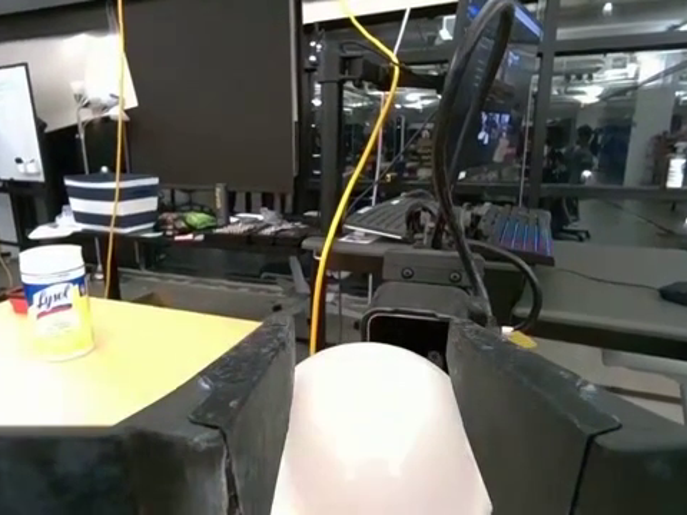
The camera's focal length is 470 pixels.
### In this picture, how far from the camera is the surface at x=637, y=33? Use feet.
About 9 feet.

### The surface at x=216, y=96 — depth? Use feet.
About 8 feet.

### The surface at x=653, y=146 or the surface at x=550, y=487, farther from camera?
The surface at x=653, y=146.

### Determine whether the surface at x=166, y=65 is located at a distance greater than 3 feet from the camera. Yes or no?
Yes.

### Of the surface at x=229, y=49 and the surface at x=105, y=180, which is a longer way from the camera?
The surface at x=229, y=49.

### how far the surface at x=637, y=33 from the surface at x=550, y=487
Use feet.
About 11 feet.

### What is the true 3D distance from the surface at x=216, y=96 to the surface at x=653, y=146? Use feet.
About 8 feet.

